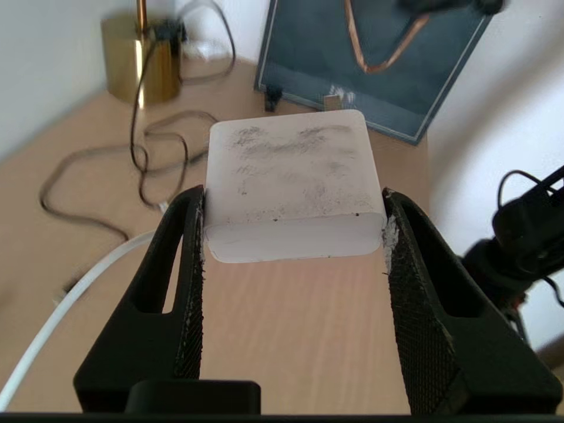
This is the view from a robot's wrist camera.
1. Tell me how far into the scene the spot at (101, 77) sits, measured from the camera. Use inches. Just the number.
24.0
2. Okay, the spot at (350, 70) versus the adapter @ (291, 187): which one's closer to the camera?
adapter @ (291, 187)
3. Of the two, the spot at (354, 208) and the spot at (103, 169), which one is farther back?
spot at (103, 169)
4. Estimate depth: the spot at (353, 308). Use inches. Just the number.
17.0
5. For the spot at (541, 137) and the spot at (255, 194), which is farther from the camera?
spot at (541, 137)
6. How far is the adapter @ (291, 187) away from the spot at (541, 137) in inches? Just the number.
30.8
